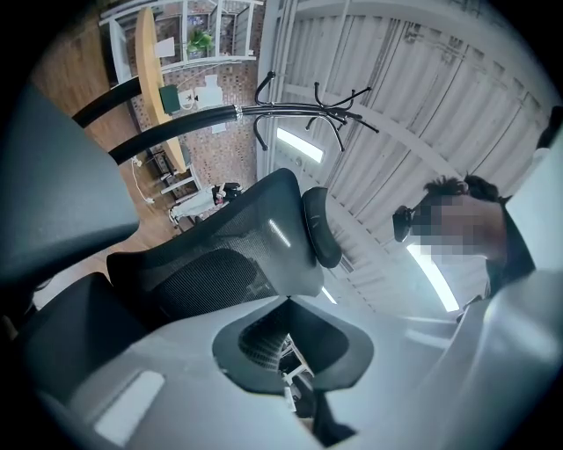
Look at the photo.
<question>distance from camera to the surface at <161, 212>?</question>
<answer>about 1.77 m</answer>
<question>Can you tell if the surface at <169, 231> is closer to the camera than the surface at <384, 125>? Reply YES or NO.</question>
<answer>NO</answer>
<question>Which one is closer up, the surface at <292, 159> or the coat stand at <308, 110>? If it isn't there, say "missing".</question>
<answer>the coat stand at <308, 110></answer>
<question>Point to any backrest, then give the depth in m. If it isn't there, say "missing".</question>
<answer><219, 255>, 0.26 m</answer>
